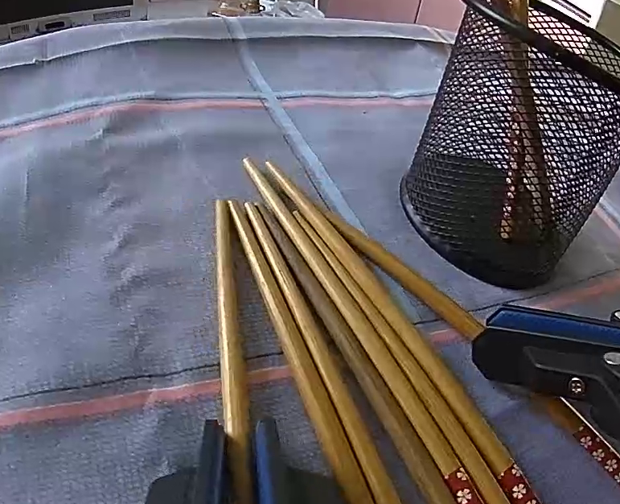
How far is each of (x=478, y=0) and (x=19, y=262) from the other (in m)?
0.180

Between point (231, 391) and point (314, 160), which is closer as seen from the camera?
point (231, 391)

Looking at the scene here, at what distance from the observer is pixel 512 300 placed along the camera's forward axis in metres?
0.190

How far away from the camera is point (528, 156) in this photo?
6.27 inches

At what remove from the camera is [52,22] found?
193.5 cm

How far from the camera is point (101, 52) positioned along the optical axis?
0.827 feet

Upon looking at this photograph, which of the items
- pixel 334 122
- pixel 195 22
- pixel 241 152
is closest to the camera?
pixel 241 152

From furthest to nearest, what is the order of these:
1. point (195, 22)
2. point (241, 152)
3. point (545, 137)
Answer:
point (195, 22) > point (241, 152) > point (545, 137)

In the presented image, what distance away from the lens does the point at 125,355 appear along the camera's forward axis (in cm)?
13.5

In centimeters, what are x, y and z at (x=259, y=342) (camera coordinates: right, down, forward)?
(-1.5, 2.8, 15.0)

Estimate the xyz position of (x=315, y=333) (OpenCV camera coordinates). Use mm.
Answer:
(2, 25, 151)

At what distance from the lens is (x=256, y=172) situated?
0.205 metres

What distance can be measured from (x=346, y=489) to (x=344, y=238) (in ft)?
0.315

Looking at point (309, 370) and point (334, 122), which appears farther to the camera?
point (334, 122)

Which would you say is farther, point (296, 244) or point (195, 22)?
point (195, 22)

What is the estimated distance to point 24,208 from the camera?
16.6cm

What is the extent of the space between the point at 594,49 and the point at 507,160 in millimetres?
86

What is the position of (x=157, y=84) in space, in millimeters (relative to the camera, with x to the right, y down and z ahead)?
(-77, -90, 242)

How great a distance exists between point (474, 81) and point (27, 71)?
22.9 cm

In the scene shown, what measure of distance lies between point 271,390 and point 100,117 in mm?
156

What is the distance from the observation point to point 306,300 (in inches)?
6.43

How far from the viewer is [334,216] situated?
0.195 metres

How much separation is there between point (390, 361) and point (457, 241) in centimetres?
6.6
